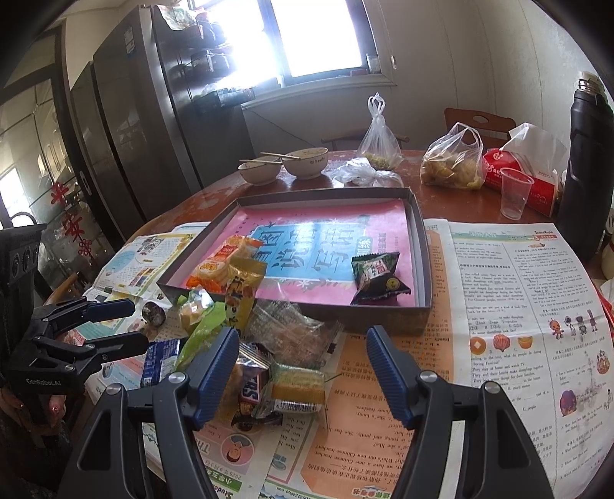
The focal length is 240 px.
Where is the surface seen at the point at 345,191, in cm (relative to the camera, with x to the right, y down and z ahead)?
(6.3, -11.9, 35.0)

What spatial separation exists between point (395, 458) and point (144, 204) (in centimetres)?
141.5

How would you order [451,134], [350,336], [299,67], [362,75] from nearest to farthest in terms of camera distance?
[350,336] < [451,134] < [362,75] < [299,67]

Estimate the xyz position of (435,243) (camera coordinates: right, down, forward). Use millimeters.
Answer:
(166, -32, 266)

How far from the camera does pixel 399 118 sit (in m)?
1.037

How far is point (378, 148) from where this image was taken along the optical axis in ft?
1.556

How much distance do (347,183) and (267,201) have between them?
0.181 m

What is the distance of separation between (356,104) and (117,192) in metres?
1.506

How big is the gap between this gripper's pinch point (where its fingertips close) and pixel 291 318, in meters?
0.044

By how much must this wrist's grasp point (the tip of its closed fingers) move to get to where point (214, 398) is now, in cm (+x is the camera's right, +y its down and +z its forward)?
(-3.6, 1.4, -5.2)

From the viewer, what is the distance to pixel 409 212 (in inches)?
11.71

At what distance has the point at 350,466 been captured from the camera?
11.6 cm

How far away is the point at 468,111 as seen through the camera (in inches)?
29.29

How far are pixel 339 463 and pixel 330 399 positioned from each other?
5.3 centimetres

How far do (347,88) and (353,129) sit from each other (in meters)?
0.254

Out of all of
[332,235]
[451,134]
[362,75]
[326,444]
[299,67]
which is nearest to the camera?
[326,444]

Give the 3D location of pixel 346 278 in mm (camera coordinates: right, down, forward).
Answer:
(44, 10, 242)

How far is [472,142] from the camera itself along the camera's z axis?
33.2 centimetres

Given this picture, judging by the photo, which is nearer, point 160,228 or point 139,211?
point 160,228

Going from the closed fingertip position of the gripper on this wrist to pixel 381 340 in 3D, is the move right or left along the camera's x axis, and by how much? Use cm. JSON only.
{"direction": "right", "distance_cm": 3.4}

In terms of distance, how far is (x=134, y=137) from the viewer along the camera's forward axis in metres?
0.774

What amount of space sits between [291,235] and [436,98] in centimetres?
127.7

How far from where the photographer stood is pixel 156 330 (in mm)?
249

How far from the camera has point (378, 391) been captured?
0.155 metres

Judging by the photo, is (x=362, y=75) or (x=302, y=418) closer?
(x=302, y=418)

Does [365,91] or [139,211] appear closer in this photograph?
[365,91]

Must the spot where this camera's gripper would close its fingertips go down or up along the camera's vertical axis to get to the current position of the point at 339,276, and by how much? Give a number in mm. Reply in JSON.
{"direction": "up", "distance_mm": 29}
